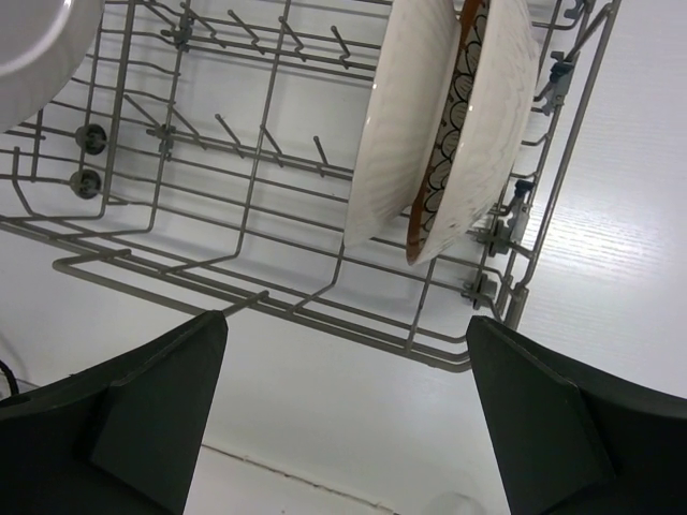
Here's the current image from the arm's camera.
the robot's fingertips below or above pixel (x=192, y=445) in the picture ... above
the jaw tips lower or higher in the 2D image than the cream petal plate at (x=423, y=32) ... lower
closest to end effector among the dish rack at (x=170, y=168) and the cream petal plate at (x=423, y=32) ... cream petal plate
